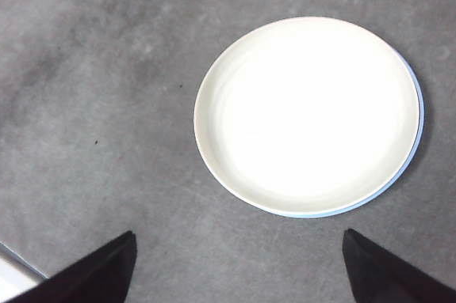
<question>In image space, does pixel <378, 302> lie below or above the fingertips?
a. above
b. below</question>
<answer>b.</answer>
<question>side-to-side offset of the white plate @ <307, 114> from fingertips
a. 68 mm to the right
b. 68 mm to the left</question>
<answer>a.</answer>
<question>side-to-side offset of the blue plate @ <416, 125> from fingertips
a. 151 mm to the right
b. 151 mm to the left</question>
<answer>a.</answer>
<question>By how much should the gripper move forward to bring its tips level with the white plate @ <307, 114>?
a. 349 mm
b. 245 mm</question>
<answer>b.</answer>
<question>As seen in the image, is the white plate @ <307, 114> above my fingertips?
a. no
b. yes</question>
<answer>b.</answer>
